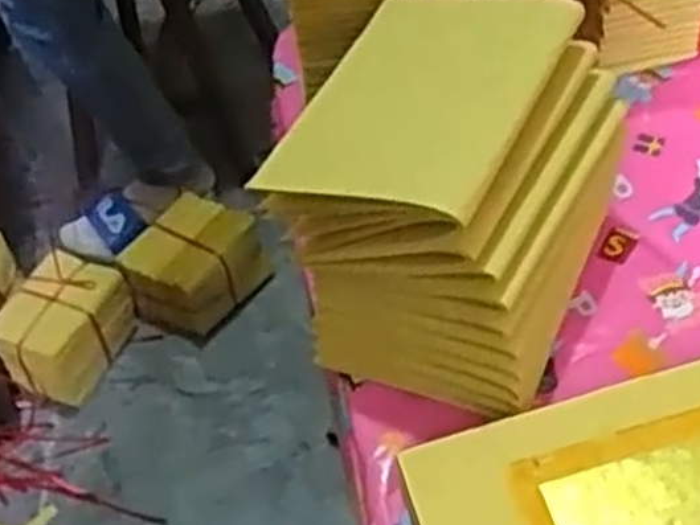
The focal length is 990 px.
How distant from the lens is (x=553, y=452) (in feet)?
1.519

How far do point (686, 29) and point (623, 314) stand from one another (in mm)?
218

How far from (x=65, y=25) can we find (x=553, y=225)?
1159mm

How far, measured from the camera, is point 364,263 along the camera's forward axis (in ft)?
1.589

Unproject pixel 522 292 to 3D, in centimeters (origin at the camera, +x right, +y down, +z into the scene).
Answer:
(8.1, 1.4, 46.1)

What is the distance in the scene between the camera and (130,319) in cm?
144.8

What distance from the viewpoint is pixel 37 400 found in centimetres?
143.9

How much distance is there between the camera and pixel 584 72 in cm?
51.4

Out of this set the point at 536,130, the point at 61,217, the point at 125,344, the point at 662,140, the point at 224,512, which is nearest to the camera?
the point at 536,130

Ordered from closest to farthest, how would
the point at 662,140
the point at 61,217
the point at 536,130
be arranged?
the point at 536,130
the point at 662,140
the point at 61,217

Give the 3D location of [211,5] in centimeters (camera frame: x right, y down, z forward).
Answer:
(-24.1, -45.3, 180.3)

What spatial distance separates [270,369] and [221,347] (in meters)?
0.087

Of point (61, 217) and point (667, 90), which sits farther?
point (61, 217)

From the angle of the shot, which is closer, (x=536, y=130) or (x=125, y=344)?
(x=536, y=130)

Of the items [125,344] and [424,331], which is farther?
[125,344]

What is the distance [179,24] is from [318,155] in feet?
4.581

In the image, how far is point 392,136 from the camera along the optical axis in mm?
549

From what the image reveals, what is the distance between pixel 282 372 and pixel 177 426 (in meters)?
0.162

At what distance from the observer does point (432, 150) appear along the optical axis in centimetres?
55.6

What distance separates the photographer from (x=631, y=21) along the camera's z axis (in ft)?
2.054

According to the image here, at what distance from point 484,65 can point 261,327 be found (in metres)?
0.997

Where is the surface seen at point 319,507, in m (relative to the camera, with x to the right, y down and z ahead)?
(-0.038, 0.312, 1.264)

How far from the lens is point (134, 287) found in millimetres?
1433
